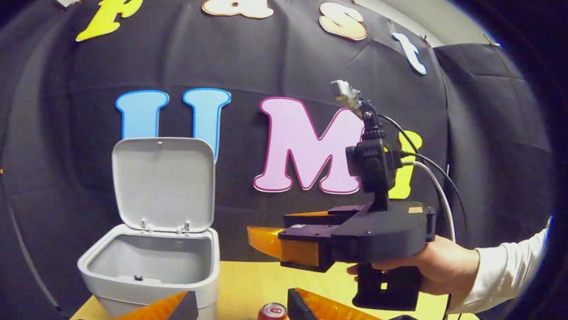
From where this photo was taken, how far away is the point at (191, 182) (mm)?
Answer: 349 mm
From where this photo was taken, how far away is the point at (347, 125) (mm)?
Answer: 650 mm
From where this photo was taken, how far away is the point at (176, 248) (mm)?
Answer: 349 mm
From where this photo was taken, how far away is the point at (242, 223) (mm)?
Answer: 612 mm
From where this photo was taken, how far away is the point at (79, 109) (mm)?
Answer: 398 mm
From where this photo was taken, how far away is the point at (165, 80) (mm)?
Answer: 485 mm
